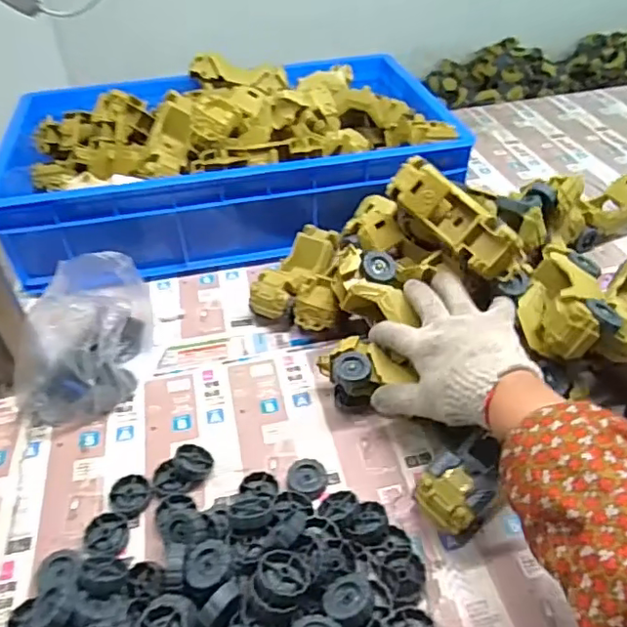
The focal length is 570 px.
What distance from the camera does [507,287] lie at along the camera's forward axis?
1.973ft

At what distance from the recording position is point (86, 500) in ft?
1.796

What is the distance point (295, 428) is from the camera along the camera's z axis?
0.605 meters

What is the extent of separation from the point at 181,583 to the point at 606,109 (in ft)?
3.787

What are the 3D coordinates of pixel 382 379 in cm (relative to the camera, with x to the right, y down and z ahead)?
(6.9, 6.6, 57.6)

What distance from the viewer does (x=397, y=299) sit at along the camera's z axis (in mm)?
615

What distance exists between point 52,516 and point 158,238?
0.438 metres

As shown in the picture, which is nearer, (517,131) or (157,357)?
(157,357)

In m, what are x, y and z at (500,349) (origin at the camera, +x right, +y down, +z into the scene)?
(0.165, 0.031, 0.503)

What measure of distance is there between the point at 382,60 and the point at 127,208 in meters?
0.566

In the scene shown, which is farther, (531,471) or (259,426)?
(259,426)

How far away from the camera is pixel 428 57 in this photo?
6.690 ft

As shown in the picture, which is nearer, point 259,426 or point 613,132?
point 259,426

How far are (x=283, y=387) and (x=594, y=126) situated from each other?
2.762 feet

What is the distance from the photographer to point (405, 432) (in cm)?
59.3

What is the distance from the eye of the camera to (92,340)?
0.584 meters

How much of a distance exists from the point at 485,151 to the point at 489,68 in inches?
42.16

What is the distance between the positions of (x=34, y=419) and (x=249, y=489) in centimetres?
25.5

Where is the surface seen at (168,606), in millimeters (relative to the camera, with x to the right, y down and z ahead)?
(-107, 215, 421)

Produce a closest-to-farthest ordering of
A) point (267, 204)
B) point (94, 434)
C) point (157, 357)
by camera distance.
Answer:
1. point (94, 434)
2. point (157, 357)
3. point (267, 204)

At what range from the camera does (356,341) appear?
60.8 cm

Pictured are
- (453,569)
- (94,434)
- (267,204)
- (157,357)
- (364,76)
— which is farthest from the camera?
(364,76)

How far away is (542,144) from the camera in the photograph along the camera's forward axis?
1064mm
